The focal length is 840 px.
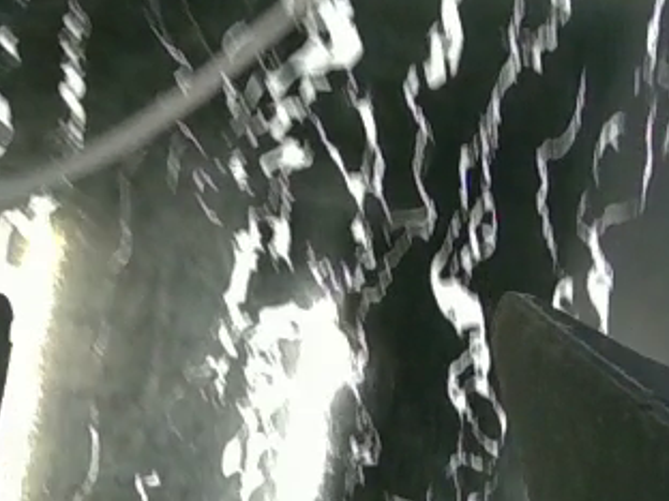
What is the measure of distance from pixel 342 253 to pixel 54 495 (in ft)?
0.600

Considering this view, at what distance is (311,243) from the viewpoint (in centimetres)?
39.6

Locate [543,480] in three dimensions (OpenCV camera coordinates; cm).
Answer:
(3.1, 3.5, 13.2)

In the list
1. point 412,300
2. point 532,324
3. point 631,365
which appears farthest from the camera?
point 412,300

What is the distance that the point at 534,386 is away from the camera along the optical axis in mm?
134

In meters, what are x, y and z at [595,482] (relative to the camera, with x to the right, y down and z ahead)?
(0.033, 0.029, 0.112)

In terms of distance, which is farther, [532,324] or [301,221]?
[301,221]

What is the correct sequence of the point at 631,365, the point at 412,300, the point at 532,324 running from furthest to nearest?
the point at 412,300 > the point at 532,324 > the point at 631,365

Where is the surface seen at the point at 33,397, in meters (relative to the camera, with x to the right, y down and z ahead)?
(-0.148, 0.072, 0.405)

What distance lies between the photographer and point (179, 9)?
39.9cm

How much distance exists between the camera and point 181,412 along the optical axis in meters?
0.401

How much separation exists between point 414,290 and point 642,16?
0.162m

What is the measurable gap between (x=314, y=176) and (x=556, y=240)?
114 millimetres

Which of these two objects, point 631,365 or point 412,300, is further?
point 412,300

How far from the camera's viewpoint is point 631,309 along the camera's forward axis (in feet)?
1.273

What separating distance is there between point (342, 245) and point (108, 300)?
116 millimetres

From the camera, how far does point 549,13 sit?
0.389m

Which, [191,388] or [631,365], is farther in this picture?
[191,388]

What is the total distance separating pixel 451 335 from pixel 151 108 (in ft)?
0.585

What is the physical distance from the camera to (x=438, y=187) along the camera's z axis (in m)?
0.393

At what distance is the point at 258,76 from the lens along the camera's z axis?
0.397 m

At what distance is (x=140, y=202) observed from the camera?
0.401 meters

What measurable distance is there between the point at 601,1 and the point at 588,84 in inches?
1.53
